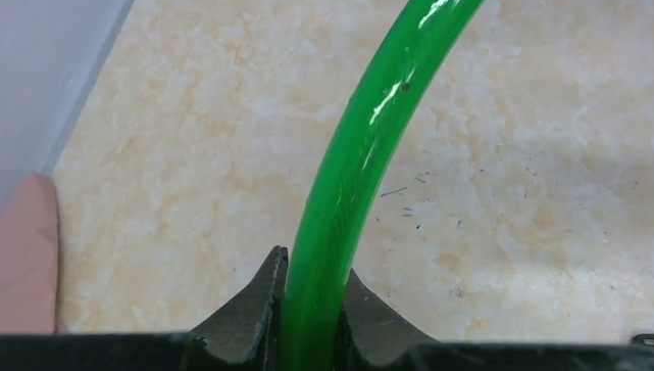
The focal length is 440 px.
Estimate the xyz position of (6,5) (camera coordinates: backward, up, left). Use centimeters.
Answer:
(-43.6, 18.3, 32.6)

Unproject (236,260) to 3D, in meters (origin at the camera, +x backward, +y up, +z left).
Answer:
(-0.396, -0.068, 0.083)

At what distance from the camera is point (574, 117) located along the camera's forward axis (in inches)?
15.68

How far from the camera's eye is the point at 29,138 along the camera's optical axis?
47.8 centimetres

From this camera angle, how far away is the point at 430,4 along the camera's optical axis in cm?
8.3

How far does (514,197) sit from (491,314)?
10.0 cm

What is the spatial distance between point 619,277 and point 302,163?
27.6 cm

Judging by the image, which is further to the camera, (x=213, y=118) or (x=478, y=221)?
(x=213, y=118)

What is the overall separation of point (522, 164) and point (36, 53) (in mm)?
513

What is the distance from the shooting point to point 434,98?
0.430 m

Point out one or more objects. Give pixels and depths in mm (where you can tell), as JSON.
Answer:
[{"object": "desk", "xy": [583, 161], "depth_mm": 380}, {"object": "green cable", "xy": [348, 161]}]

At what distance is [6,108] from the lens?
44.8 centimetres

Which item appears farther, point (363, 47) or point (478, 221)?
point (363, 47)

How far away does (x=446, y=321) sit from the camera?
0.346m

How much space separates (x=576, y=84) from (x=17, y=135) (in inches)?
22.33

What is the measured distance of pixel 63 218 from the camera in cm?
44.7

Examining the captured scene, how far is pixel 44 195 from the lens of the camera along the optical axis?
44.1cm

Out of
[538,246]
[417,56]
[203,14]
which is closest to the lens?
[417,56]
